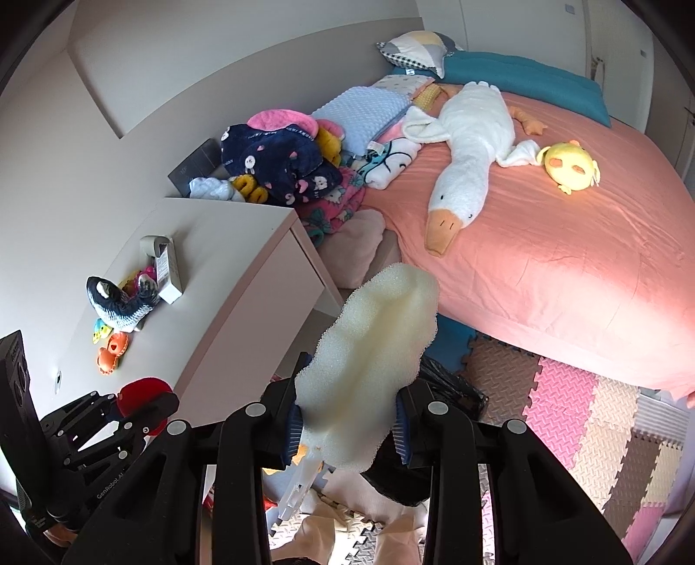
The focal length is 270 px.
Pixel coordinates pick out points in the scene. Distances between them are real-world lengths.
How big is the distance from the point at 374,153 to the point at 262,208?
49.9 cm

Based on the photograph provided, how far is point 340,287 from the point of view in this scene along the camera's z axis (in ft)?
2.091

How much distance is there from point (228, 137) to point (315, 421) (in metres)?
0.732

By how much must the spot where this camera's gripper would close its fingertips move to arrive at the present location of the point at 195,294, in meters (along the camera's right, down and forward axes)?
(-0.198, -0.034, 0.177)

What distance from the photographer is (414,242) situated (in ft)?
2.235

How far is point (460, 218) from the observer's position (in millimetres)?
552

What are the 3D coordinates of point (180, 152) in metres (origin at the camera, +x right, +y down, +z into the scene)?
(-0.451, -0.379, 0.547)

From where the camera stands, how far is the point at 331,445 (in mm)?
79

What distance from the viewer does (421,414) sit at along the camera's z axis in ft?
0.242

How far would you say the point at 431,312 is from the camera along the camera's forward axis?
0.284 ft

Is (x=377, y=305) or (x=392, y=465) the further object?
(x=392, y=465)

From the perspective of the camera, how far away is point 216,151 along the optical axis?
630 millimetres

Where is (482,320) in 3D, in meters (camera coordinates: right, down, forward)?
(0.440, 0.091, 0.785)

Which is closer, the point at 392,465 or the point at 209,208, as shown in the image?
the point at 209,208

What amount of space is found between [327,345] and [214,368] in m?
0.271

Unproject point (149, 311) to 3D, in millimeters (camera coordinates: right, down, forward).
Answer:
(-298, 29, 320)

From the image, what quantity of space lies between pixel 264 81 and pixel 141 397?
948 millimetres

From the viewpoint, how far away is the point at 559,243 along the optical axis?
50.5 cm

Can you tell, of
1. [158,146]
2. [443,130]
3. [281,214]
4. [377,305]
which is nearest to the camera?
[377,305]

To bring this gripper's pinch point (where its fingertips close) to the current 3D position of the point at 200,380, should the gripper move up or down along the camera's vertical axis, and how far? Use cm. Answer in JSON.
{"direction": "down", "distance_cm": 7.0}

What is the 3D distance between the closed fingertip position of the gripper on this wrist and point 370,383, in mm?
49

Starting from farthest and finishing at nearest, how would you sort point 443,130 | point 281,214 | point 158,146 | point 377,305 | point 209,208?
point 443,130 → point 158,146 → point 209,208 → point 281,214 → point 377,305

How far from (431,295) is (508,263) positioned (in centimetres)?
61.2

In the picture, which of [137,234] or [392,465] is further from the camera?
[392,465]

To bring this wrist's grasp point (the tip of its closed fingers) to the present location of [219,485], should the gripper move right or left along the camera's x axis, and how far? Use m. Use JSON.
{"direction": "left", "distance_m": 0.030}

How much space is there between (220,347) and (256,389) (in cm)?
12.2

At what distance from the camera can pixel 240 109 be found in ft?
2.105
